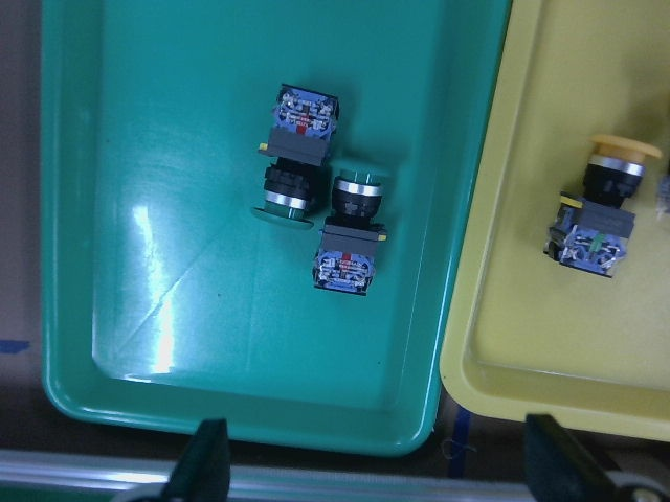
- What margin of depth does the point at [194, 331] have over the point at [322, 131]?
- about 5.4 centimeters
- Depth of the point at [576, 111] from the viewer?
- about 29.1 centimeters
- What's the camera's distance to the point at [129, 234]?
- about 30.8 centimeters
